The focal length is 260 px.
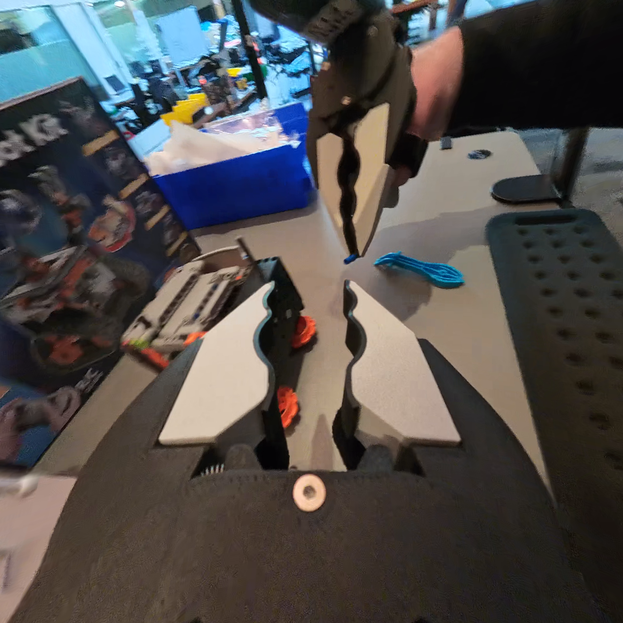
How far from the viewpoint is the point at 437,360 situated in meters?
0.084

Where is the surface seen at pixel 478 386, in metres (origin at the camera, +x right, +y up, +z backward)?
(0.135, -0.060, -0.211)

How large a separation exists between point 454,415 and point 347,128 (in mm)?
226

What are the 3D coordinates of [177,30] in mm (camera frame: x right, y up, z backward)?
(-2107, 4416, -4115)

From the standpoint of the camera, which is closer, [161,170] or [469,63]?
[469,63]

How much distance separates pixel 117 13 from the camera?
482.5 cm

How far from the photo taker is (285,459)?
8.21 inches

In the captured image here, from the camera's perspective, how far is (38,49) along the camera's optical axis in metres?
4.407

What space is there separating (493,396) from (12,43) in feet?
25.348

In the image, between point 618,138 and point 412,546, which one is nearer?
point 412,546

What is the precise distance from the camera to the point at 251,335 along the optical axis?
94 mm

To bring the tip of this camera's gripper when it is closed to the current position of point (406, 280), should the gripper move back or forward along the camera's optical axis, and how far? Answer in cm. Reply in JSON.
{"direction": "forward", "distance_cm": 14.6}

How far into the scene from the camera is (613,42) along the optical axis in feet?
0.646

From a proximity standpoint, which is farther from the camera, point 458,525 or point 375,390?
point 375,390

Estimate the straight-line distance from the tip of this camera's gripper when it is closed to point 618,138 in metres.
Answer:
3.179

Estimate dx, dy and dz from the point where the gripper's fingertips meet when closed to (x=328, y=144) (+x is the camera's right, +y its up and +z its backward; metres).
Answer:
(0.013, 0.120, -0.060)

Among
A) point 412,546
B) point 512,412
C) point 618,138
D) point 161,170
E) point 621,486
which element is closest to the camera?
point 412,546

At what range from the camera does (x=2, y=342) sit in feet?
0.746

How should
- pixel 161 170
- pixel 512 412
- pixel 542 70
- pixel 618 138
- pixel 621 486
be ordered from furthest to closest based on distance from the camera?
pixel 618 138 → pixel 161 170 → pixel 542 70 → pixel 512 412 → pixel 621 486

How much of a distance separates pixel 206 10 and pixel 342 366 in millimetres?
6775

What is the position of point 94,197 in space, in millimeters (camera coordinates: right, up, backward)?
(-232, 122, -279)

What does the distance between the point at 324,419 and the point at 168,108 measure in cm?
382.2

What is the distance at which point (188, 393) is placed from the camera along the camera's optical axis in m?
0.073

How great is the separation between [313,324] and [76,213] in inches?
10.50

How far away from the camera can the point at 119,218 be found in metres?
0.303

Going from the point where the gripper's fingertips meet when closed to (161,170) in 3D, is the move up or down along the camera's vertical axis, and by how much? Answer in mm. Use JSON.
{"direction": "up", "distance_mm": 202}

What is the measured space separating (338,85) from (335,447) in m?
0.281
